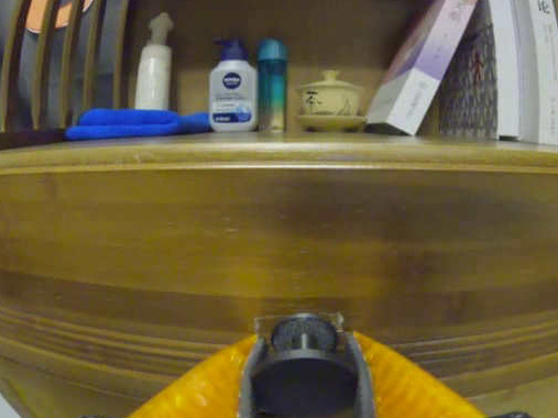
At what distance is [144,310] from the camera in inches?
5.78

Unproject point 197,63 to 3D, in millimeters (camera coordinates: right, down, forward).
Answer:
(-116, -228, 442)

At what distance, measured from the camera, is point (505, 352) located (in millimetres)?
143

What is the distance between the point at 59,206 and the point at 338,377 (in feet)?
0.45

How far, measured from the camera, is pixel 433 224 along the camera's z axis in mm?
128

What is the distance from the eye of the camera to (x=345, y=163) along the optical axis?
0.414 ft

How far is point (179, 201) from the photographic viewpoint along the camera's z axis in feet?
0.44

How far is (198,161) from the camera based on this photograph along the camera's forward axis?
0.13 meters

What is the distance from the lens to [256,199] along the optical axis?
0.13 m

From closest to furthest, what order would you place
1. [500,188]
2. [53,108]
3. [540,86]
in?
[500,188], [540,86], [53,108]

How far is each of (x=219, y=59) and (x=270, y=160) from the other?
0.38 metres

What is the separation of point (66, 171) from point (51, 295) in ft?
0.25

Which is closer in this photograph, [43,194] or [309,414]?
[309,414]

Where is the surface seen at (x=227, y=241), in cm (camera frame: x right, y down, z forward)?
(-2.0, 1.4, 13.6)

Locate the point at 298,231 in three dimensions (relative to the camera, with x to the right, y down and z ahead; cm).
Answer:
(0.7, 1.0, 13.3)

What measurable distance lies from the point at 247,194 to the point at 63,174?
0.08 m

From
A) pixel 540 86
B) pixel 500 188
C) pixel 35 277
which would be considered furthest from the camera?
pixel 540 86

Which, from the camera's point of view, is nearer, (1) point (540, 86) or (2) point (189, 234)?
(2) point (189, 234)

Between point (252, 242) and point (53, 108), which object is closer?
point (252, 242)

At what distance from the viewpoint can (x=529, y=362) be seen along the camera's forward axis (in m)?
0.14

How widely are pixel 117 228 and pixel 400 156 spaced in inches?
4.66

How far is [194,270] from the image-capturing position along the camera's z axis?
140mm

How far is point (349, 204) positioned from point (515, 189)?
7.1cm
